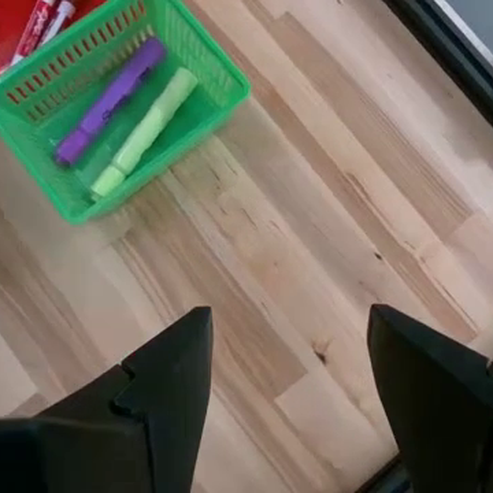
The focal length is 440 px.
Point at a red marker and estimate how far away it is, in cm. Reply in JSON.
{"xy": [40, 26], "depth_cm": 34.7}
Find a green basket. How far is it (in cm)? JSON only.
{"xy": [33, 103], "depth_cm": 32.2}
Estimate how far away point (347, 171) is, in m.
0.352
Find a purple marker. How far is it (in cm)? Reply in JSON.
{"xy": [149, 55], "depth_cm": 33.9}
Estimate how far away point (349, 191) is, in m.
0.350
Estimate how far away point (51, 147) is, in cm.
33.8
